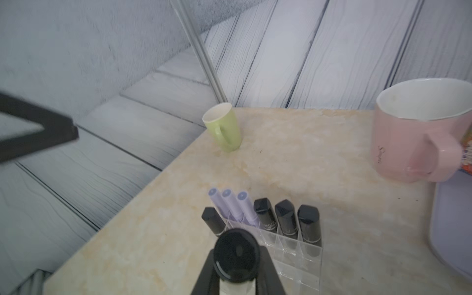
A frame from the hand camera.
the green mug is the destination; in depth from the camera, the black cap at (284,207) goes farther
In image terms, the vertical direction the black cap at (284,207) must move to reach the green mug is up.
